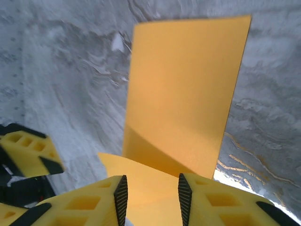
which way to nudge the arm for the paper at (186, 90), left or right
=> The paper at (186, 90) lies to the gripper's right.
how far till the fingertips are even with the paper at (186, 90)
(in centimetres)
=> For the fingertips to be even with the paper at (186, 90), the arm must advance 5.2 centimetres.
